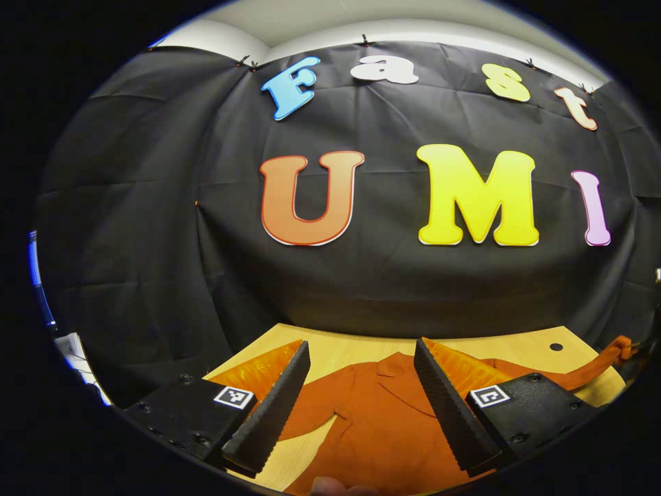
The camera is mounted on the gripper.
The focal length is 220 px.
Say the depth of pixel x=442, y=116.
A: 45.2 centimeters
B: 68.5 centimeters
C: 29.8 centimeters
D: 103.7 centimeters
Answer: A
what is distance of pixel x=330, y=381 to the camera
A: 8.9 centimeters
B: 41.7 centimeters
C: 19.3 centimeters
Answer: B
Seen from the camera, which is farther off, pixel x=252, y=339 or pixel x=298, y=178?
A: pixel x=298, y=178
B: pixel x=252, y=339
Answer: B
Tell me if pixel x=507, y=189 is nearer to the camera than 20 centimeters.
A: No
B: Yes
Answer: A
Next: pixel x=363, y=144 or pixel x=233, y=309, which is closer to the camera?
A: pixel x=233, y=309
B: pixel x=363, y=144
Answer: B
